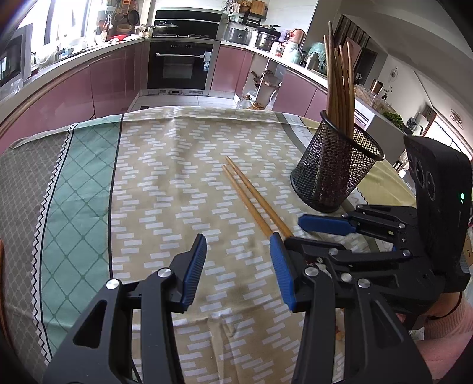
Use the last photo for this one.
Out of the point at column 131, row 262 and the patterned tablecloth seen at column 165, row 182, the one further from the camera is the patterned tablecloth seen at column 165, row 182.
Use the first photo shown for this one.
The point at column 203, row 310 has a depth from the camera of 11 cm.
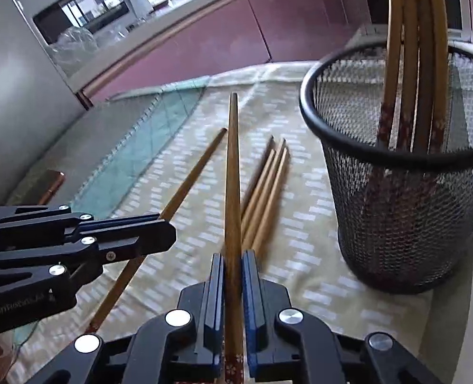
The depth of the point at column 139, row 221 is 16 cm.
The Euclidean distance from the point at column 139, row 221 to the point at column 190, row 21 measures 82 cm.
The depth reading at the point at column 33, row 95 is 44 cm.
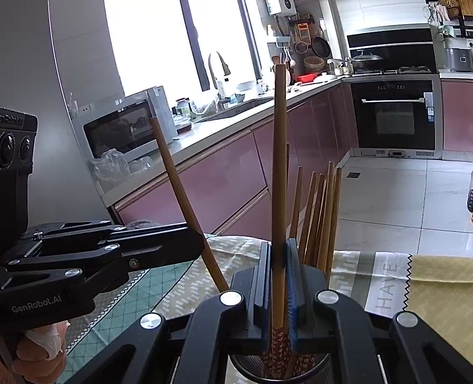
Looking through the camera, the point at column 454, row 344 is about 15 cm away.
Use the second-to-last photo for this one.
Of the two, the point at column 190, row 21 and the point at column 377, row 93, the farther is the point at column 190, row 21.
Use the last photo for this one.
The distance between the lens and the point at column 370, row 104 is 191 cm.
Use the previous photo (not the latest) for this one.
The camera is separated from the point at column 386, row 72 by 11 cm.
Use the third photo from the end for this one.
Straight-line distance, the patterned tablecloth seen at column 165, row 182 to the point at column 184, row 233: 6 cm.
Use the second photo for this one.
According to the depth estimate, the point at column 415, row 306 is 12 cm from the camera.
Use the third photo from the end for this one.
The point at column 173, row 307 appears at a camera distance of 6 cm.
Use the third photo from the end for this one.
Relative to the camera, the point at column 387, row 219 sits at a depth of 13 cm.
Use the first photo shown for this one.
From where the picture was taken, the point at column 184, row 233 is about 14 cm away.
